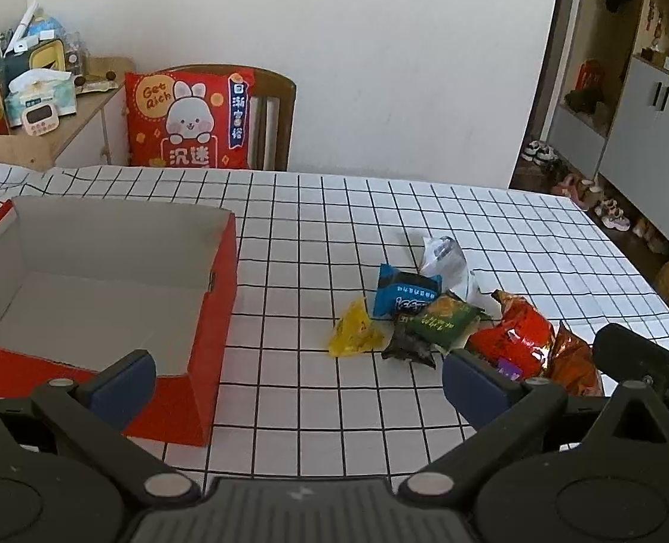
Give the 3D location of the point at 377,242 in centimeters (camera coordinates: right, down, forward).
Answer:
(5.8, -3.8, 59.8)

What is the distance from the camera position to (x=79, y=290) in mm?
454

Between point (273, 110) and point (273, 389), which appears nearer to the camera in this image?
point (273, 389)

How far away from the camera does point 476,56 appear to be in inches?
47.07

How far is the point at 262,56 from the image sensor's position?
3.719 ft

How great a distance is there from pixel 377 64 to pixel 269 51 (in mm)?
313

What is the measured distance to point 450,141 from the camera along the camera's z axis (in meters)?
1.368

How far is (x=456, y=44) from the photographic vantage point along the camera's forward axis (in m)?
1.166

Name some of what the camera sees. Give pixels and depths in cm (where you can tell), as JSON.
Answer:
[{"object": "empty red box", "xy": [208, 327]}, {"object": "checked table", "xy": [513, 231], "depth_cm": 66.5}]

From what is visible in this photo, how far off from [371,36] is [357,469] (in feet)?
3.736

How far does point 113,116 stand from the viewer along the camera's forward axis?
94.6cm

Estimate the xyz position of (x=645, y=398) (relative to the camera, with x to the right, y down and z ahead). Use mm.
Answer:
(68, 28, 78)

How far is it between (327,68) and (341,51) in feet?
0.213

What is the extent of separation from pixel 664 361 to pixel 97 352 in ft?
1.457

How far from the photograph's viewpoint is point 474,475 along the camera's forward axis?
0.065m

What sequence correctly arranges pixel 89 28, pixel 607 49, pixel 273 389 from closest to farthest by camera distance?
pixel 273 389
pixel 89 28
pixel 607 49

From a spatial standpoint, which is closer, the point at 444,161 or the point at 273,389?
the point at 273,389

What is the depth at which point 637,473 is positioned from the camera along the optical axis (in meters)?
0.056
